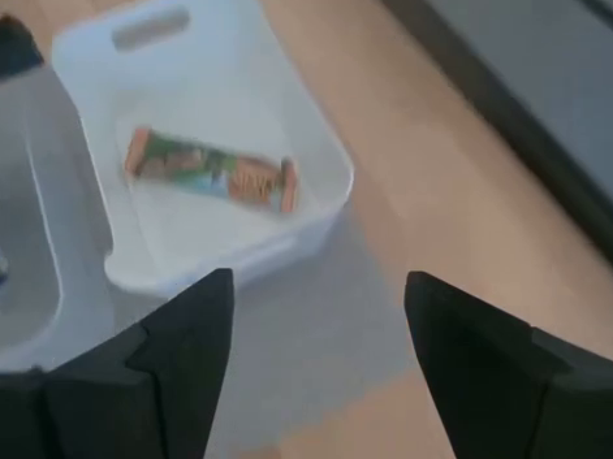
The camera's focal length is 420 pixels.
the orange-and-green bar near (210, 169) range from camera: 29.4 cm.
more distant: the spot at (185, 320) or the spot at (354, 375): The spot at (354, 375).
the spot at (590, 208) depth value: 28.8 cm.
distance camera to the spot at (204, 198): 30.4 cm.
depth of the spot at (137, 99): 33.5 cm.
